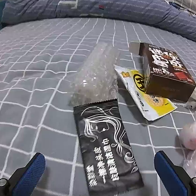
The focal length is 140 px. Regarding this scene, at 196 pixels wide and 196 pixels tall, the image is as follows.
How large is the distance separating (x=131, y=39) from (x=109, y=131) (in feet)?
1.385

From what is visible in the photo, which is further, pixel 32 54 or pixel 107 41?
pixel 107 41

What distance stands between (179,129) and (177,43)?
591 millimetres

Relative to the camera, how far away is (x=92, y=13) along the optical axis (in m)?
0.729

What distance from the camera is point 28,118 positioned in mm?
174

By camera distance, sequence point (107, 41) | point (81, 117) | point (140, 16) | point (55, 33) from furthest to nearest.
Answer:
point (140, 16)
point (55, 33)
point (107, 41)
point (81, 117)

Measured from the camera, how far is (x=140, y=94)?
21.8cm

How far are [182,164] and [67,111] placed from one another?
0.569 ft

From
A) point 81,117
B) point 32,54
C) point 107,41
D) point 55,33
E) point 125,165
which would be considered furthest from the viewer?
point 55,33

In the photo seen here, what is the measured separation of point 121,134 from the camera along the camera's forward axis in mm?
157

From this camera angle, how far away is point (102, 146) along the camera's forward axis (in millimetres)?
147

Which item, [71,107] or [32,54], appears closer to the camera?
[71,107]

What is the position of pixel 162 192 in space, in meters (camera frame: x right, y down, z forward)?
(0.072, 0.101, 0.110)

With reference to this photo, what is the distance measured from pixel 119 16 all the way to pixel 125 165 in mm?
836

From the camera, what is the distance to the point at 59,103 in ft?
0.639

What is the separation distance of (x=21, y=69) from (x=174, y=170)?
0.327 m

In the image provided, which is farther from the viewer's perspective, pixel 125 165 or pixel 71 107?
pixel 71 107

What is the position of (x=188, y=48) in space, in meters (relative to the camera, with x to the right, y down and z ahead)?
(0.458, -0.275, 0.553)

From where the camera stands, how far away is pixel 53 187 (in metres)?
0.111

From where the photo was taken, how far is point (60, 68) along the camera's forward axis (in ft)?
0.902

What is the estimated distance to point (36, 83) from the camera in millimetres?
234

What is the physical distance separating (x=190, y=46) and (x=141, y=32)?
0.985 ft

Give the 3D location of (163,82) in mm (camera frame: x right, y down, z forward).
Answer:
(107, -29, 206)
